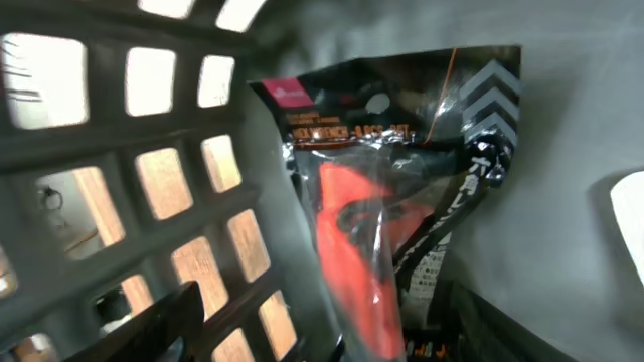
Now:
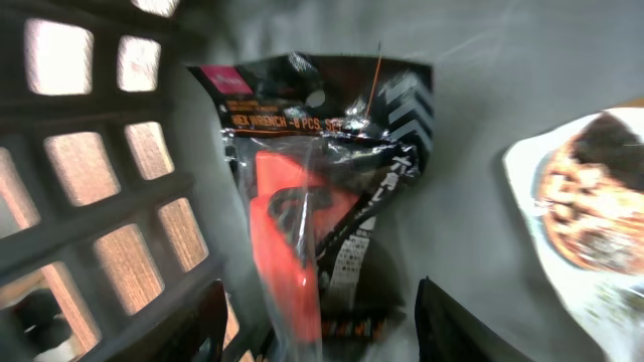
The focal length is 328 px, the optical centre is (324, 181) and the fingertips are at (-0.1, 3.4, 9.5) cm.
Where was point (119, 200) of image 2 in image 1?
[192, 213]
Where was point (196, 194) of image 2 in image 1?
[261, 207]
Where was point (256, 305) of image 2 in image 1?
[319, 317]
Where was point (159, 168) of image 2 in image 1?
[228, 180]
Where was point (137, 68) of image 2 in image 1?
[213, 85]
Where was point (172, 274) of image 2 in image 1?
[236, 285]
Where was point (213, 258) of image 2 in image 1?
[274, 270]
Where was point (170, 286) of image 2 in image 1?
[233, 297]
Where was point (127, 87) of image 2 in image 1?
[203, 104]
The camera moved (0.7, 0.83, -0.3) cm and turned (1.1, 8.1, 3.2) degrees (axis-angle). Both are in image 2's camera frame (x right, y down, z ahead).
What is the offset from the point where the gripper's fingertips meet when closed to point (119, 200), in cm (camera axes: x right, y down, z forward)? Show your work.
Same point in image 1: (192, 213)
Lens distortion: small
Corrected for the turn = (192, 213) rotated by (-1.1, -8.1, -3.2) degrees = (136, 231)
Disparity in y = 231 − 200 = 31 px
Pixels from centre = 231 − 181 = 50 px
Depth = (focal length × move down − pixels from centre × move ahead) ÷ disparity = (328 × 0.83 − 50 × (-0.3)) ÷ 31 = (272.24 − (-15)) ÷ 31 = 287.24 ÷ 31 = 9.3 cm
Right of the camera = (x − centre x) × depth ÷ focal length = (119 − 324) × 9.3 ÷ 328 = -5.8 cm
Down from the camera = (y − centre y) × depth ÷ focal length = (200 − 181) × 9.3 ÷ 328 = 0.5 cm
From the fingertips = (right, down, depth) − fingertips = (-5.8, 0.5, 9.3) − (-0.1, 3.4, 9.5) = (-5.7, -2.9, -0.2) cm
Would closing now pinch that exact spot? no
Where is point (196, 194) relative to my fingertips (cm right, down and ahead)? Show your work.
Same point in image 1: (261, 207)
Lens distortion: small
Corrected for the turn = (261, 207) rotated by (-1.1, -8.1, -3.2) degrees = (213, 219)
Disparity in y = 219 − 194 = 25 px
Pixels from centre = 219 − 181 = 38 px
Depth = (focal length × move down − pixels from centre × move ahead) ÷ disparity = (328 × 0.83 − 38 × (-0.3)) ÷ 25 = (272.24 − (-11.4)) ÷ 25 = 283.64 ÷ 25 = 11.3 cm
Right of the camera = (x − centre x) × depth ÷ focal length = (196 − 324) × 11.3 ÷ 328 = -4.4 cm
Down from the camera = (y − centre y) × depth ÷ focal length = (194 − 181) × 11.3 ÷ 328 = 0.4 cm
From the fingertips = (right, down, depth) − fingertips = (-4.4, 0.4, 11.3) − (-0.1, 3.4, 9.5) = (-4.3, -3.0, 1.8) cm
Would closing now pinch that exact spot? no
